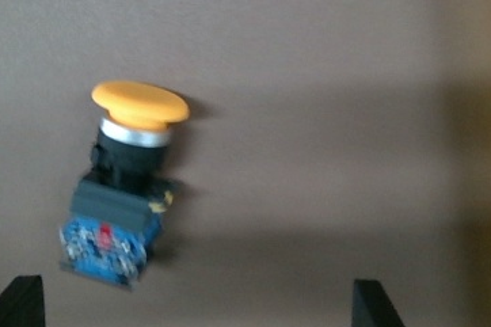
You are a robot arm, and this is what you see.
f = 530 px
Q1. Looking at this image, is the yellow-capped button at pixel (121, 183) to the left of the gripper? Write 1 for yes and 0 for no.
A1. 1

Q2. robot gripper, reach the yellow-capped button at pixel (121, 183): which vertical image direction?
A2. up

